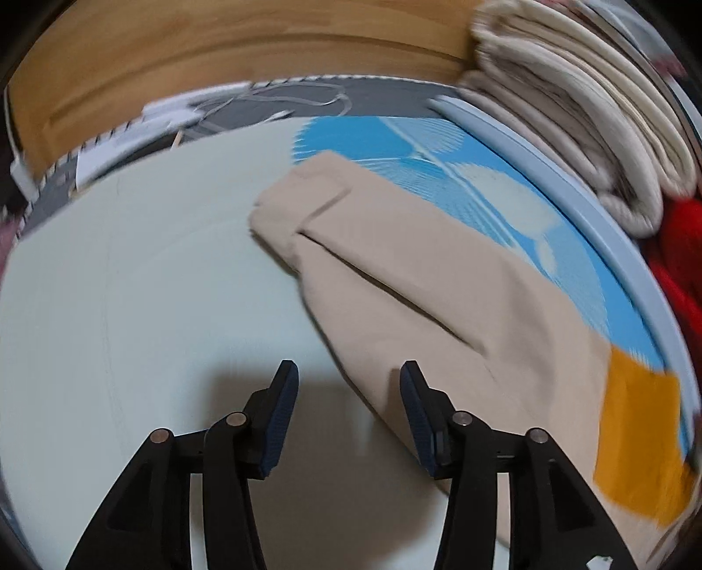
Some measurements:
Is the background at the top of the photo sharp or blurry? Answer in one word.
Blurry
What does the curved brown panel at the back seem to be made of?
It seems to be made of wood.
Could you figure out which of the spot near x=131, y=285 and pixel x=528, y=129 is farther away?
pixel x=528, y=129
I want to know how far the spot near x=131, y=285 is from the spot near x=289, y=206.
120 mm
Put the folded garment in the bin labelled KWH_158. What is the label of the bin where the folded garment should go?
KWH_158
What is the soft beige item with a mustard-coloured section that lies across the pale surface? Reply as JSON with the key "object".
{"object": "folded fabric or garment"}
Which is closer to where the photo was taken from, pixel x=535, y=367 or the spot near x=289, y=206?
pixel x=535, y=367
